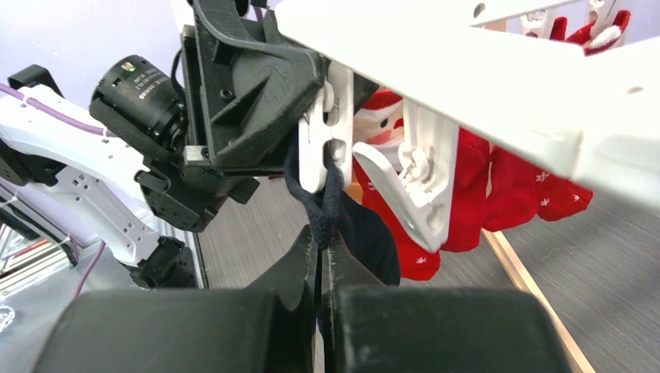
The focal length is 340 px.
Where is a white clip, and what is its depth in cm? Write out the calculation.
Position in the image: (416, 192)
Edge pixels: (384, 200), (456, 150)
Apparent size = √((456 - 384)² + (200 - 150)²) = 88 px
Actual size ≈ 2.7 cm
Depth = focal length · actual size / apparent size = 340 · 2.7 / 88 = 10.4 cm
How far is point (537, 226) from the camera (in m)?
0.567
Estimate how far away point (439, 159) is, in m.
0.103
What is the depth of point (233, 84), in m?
0.182
